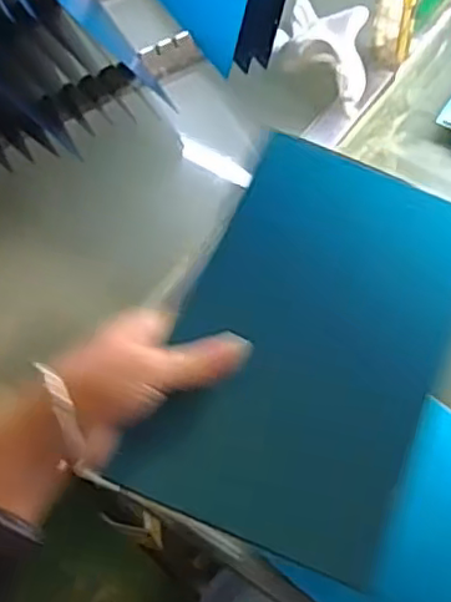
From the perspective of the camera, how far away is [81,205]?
650 millimetres

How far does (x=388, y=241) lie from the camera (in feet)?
1.50

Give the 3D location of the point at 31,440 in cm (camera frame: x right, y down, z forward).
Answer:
(-10.2, 7.5, 38.0)

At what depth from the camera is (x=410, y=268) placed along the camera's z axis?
17.73 inches

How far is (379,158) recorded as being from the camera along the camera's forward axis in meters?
0.65

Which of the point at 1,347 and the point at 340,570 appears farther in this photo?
the point at 1,347

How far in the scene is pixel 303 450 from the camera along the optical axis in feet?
1.45

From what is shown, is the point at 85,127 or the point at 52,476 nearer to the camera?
the point at 52,476

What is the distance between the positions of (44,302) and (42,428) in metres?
0.26

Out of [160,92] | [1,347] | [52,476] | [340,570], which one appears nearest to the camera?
[52,476]

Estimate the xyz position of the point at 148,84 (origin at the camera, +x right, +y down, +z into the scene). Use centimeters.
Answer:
(-6.8, -19.8, 67.6)

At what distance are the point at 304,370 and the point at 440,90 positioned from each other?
0.39 metres

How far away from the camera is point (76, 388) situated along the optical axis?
1.239 feet

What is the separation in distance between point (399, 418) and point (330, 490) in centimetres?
6.4

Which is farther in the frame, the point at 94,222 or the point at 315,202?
the point at 94,222

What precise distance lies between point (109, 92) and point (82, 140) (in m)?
0.05

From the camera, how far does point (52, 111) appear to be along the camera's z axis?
66.9cm

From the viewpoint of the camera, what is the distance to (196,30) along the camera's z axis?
0.86 meters

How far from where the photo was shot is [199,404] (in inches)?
16.89

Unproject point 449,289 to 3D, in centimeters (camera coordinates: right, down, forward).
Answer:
(14.5, -0.7, 44.2)

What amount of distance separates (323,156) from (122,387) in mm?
207

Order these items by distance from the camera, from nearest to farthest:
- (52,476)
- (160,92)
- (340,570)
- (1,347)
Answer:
(52,476)
(340,570)
(1,347)
(160,92)

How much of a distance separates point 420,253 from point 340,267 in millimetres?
53
